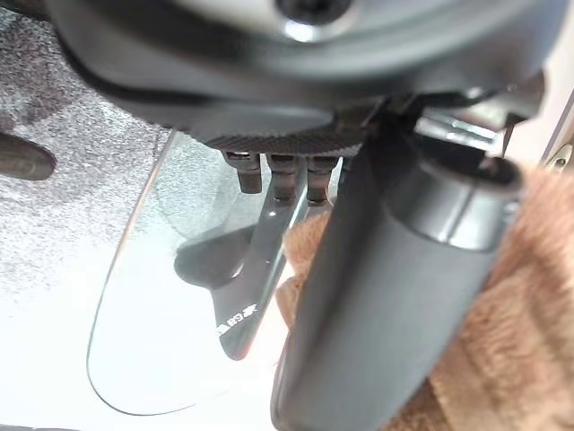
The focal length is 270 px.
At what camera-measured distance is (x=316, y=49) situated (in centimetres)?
4.0

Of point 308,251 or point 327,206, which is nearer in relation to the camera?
point 308,251

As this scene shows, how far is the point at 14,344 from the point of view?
66.0 centimetres

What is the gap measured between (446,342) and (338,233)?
0.04m

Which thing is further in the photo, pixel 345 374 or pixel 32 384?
pixel 32 384

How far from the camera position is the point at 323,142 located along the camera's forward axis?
0.07 m

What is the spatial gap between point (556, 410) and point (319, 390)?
3.73 inches

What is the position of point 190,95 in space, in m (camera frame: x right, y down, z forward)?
(-0.019, -0.023, 0.048)

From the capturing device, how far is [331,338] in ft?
0.25

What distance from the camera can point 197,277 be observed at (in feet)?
0.79

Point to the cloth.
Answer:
[502, 315]

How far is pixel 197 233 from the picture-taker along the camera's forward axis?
0.926ft

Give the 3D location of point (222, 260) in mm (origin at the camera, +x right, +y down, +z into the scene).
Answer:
(-65, 28, 228)

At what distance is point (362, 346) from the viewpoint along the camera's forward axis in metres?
0.07

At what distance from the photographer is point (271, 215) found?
234 mm

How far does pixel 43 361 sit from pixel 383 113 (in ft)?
3.44

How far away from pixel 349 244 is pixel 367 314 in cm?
1.7
